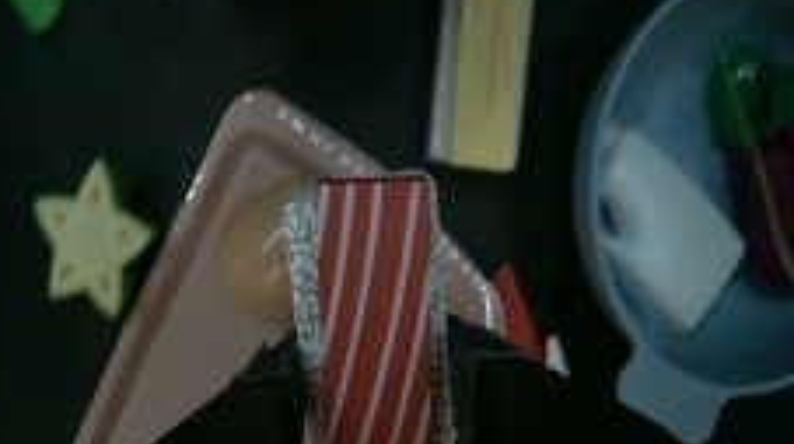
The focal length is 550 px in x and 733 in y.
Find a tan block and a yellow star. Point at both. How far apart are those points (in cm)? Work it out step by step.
Tan block: at (491, 33), depth: about 21.9 cm
Yellow star: at (92, 235), depth: about 23.9 cm
Gap in the image plane: about 17.9 cm
Depth gap = 23.9 - 21.9 = 2.0 cm
Straight-line distance = sqrt(gap in the image plane^2 + depth gap^2) = sqrt(17.9^2 + 2.0^2) = 18.0 cm
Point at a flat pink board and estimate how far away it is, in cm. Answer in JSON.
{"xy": [187, 365], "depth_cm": 26.9}
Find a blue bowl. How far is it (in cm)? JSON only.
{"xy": [711, 190], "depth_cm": 24.1}
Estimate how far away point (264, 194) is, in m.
0.23
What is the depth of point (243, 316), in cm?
26.4
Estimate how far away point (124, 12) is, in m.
0.26
